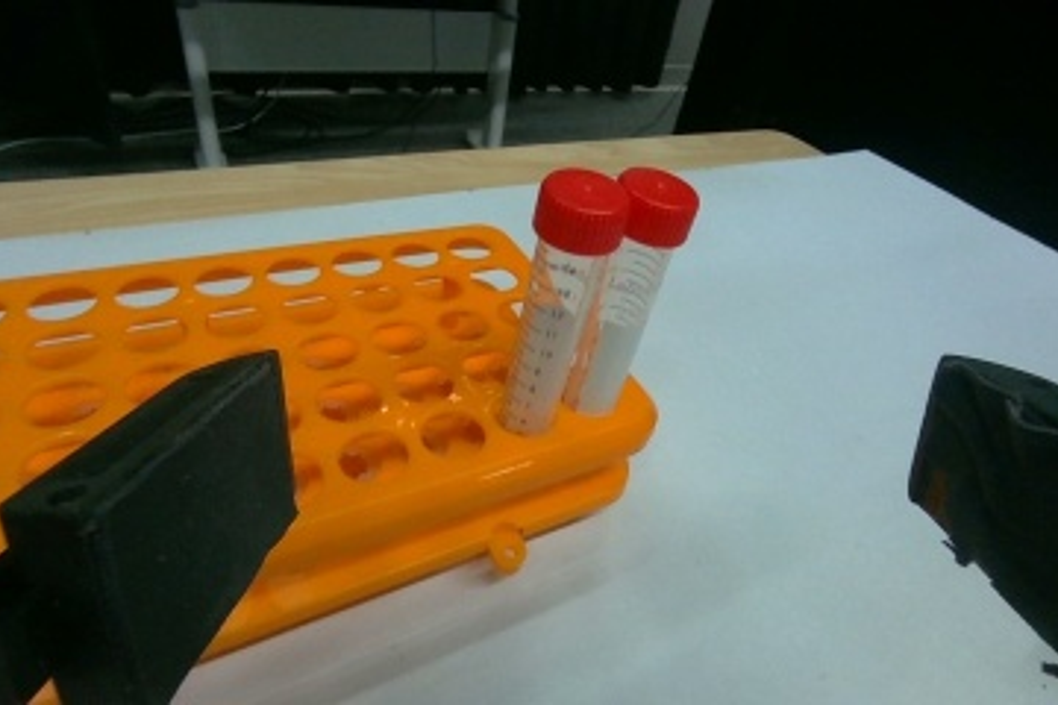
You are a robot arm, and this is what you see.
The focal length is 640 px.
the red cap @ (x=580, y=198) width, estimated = 19 millimetres
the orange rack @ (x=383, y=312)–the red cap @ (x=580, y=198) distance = 100 millimetres
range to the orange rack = 215 millimetres
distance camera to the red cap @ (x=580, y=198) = 139 millimetres
